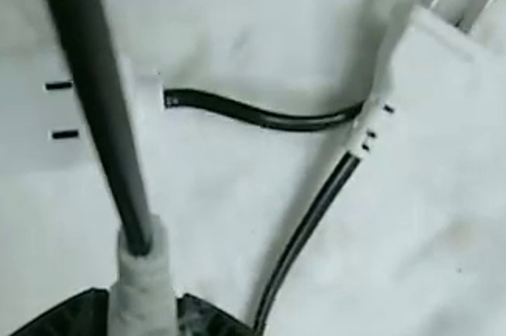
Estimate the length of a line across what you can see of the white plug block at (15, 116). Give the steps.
Real size ≈ 3.2 cm
Edge pixels: (9, 54), (22, 172)
Size in pixels = √((22 - 9)² + (172 - 54)²) = 119 px
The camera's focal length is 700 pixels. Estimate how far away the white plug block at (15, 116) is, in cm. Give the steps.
Depth = focal length · real size / size in pixels = 700 · 3.2 / 119 = 18.8 cm
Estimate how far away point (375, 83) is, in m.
0.190
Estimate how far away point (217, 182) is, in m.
0.196
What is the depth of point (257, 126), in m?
0.193
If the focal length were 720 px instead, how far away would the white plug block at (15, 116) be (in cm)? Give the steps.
Depth = focal length · real size / size in pixels = 720 · 3.2 / 119 = 19.4 cm
